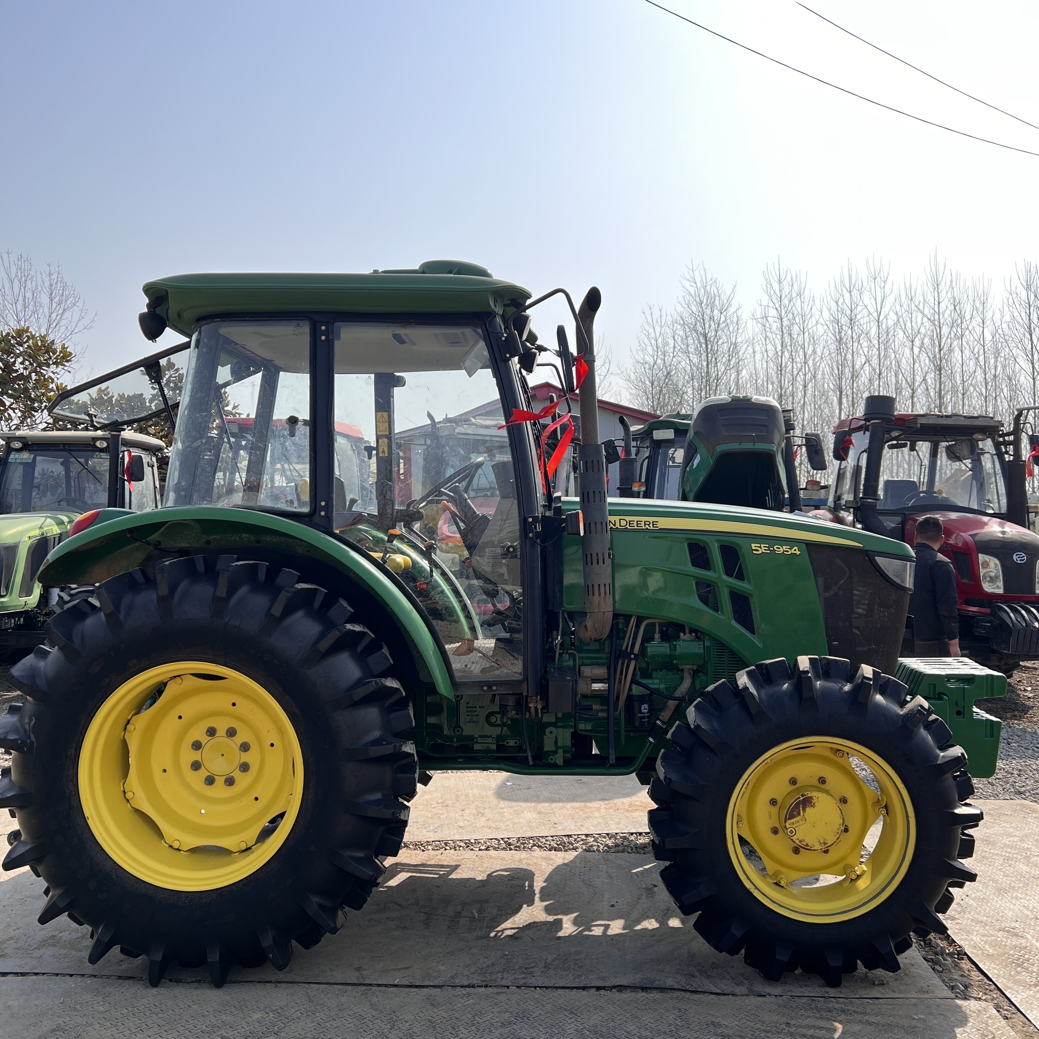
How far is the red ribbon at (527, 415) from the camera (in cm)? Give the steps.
Edges: (498, 427), (555, 412)
True size ≈ 20.8 cm
Apparent size = sqrt((555 - 498)^2 + (427 - 412)^2) = 59 px
Focal length ≈ 850 px
Distance = focal length * true size / apparent size = 850 * 20.8 / 59 = 299.7 cm
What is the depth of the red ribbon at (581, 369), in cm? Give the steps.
Edges: (577, 354), (579, 388)
True size ≈ 11.3 cm
Apparent size = sqrt((579 - 577)^2 + (388 - 354)^2) = 34 px
Distance = focal length * true size / apparent size = 850 * 11.3 / 34 = 282.5 cm
